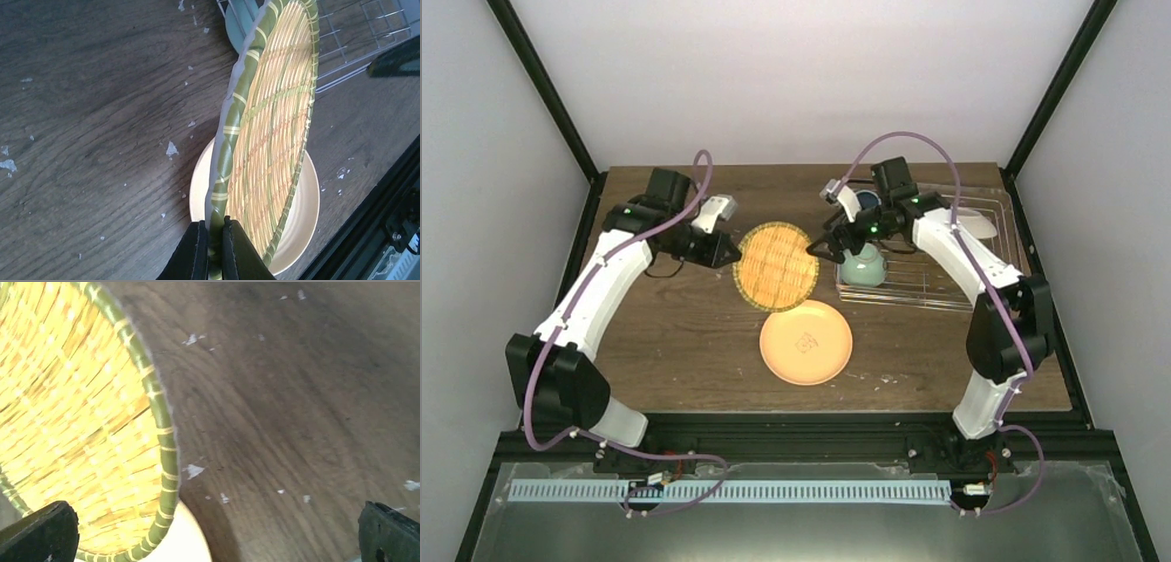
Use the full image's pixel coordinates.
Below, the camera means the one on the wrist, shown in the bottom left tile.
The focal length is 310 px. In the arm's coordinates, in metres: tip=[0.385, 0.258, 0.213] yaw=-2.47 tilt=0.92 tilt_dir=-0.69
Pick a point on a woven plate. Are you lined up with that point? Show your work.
Woven plate: at (56, 418)
Spot straight below the gripper: (277, 547)
Error right in the picture ≈ -0.103 m
Error up in the picture ≈ 0.062 m
Picture right, in the arm's axes = (cos(yaw), sin(yaw)) = (cos(-2.47), sin(-2.47)) = (-0.783, -0.622)
Picture up, in the arm's axes = (-sin(yaw), cos(yaw)) = (0.622, -0.783)
Move = error right × picture right + error up × picture up = -0.103 × (-0.783, -0.622) + 0.062 × (0.622, -0.783) = (0.119, 0.016) m
New position = tip + move = (0.385, 0.258) + (0.119, 0.016) = (0.504, 0.274) m
Length of the move = √(0.119² + 0.016²) = 0.120 m
Lined up (within 0.02 m)? 0.120 ≥ 0.02, so no
